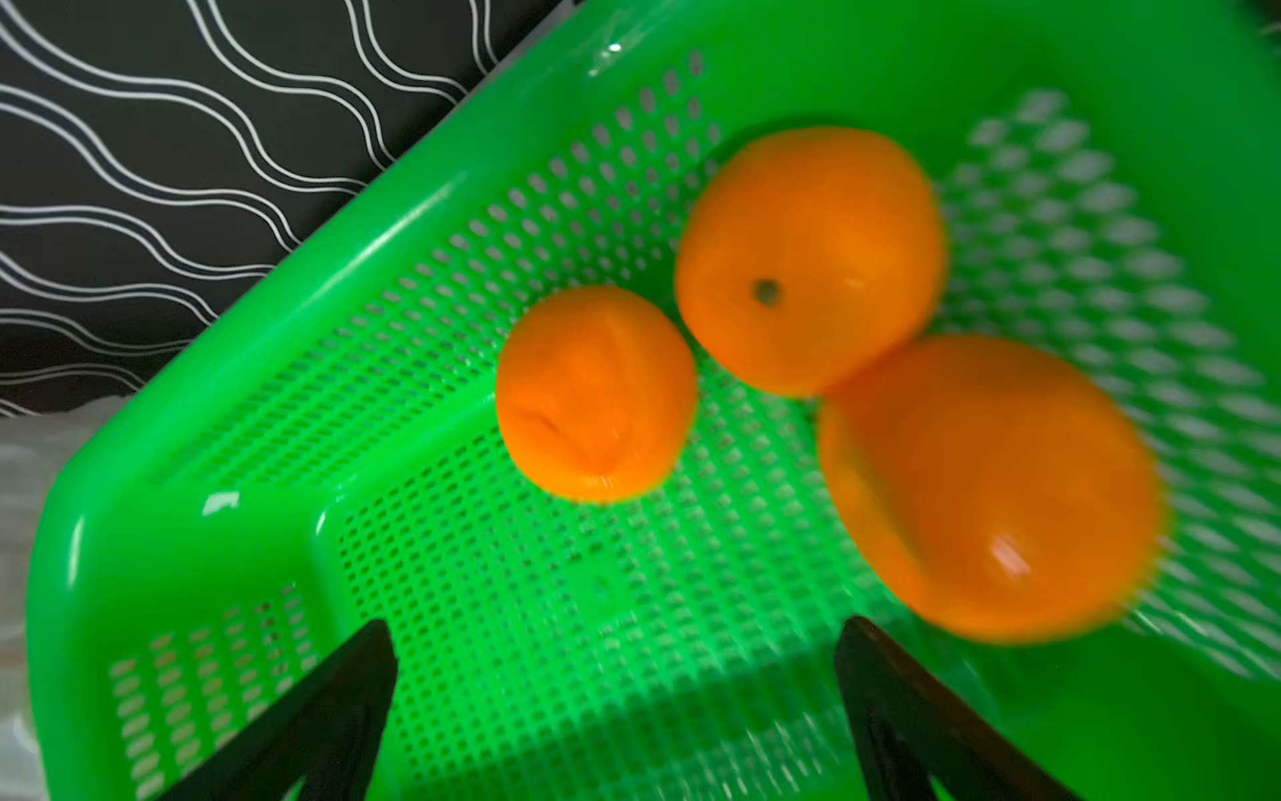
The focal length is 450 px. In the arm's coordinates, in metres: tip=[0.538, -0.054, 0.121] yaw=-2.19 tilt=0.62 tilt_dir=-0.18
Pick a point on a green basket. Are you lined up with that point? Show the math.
Green basket: at (300, 493)
Spot straight below the gripper: (690, 545)
Gap right in the image ≈ -0.189 m
Gap up in the image ≈ 0.014 m
Image right, in the arm's axes = (cos(yaw), sin(yaw)) = (cos(-2.19), sin(-2.19)) = (-0.580, -0.814)
Image up, in the arm's axes = (-sin(yaw), cos(yaw)) = (0.814, -0.580)
Move = gap right × image right + gap up × image up = -0.189 × (-0.580, -0.814) + 0.014 × (0.814, -0.580) = (0.121, 0.146) m
New position = tip + move = (0.538, -0.054) + (0.121, 0.146) = (0.659, 0.092) m
Length of the move = √(0.121² + 0.146²) = 0.190 m
Lined up (within 0.02 m)? 0.190 ≥ 0.02, so no
